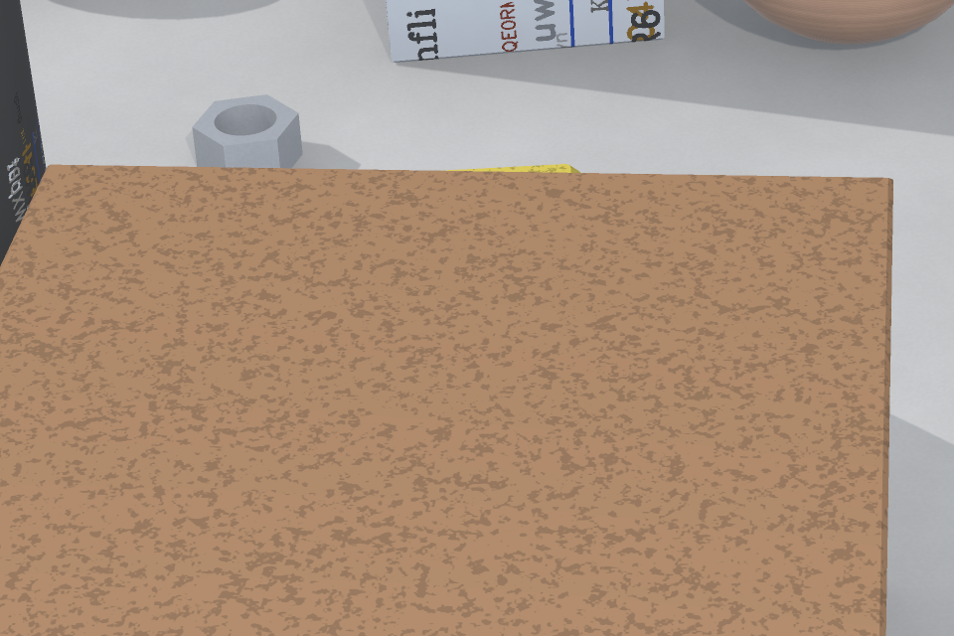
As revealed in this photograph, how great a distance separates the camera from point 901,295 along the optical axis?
22.49 inches

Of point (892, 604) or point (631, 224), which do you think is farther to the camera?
point (892, 604)

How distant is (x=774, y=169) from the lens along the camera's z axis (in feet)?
2.010

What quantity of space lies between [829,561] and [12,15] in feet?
0.732

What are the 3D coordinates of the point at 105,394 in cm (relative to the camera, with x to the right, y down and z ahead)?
(-5.2, 1.1, 41.8)

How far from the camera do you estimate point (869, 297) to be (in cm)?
42.8

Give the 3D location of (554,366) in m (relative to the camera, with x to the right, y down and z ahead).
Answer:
(0.011, 0.007, 0.418)

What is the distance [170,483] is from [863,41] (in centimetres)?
28.4

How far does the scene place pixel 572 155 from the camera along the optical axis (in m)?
0.622

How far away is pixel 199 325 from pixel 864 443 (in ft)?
0.322

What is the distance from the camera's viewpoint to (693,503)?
0.390 m

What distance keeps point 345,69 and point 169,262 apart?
218 mm

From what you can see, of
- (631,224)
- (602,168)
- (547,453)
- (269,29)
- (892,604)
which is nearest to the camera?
(547,453)

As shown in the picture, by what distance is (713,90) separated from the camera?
64.1cm

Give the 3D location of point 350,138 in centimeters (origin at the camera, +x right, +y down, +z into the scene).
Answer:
(-2.7, -3.8, 63.3)

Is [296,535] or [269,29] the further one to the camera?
[269,29]

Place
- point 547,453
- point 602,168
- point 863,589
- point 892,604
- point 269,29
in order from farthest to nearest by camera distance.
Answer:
point 269,29 > point 602,168 > point 892,604 > point 547,453 > point 863,589

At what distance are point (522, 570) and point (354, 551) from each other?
0.022 meters

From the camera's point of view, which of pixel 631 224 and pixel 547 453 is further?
pixel 631 224

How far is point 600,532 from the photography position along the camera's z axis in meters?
0.386

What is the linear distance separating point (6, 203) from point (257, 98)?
9.4 centimetres

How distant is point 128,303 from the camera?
43.7 centimetres

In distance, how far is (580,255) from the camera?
44.1 centimetres
